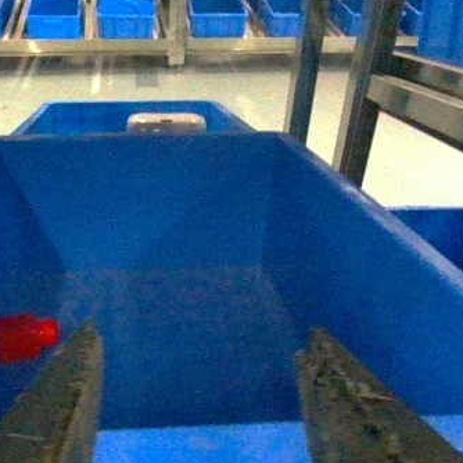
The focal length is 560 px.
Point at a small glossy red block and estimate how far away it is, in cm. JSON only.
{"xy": [25, 338], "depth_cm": 51.4}
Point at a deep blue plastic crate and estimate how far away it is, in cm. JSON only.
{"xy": [154, 459], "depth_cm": 18.5}
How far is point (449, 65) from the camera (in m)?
0.85
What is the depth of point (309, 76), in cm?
100.3
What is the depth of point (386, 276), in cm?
37.2
